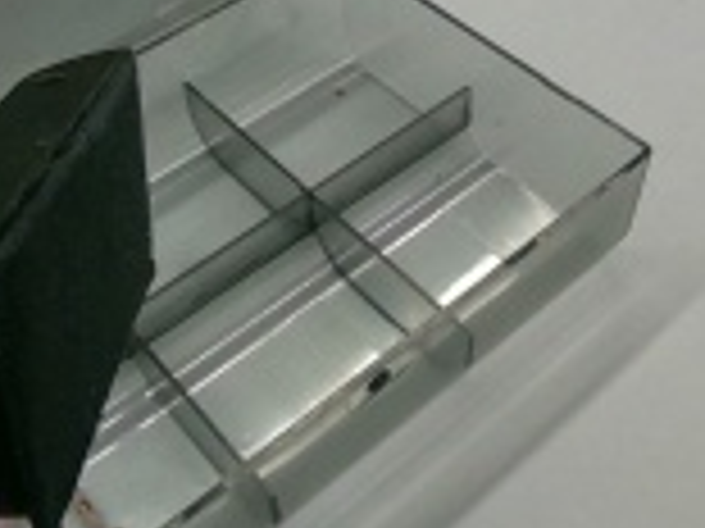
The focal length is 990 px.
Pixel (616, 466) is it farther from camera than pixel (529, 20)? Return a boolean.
false
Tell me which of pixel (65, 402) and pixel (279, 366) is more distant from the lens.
pixel (279, 366)
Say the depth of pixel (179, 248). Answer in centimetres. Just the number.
28.4
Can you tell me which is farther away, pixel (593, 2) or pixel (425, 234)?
pixel (593, 2)
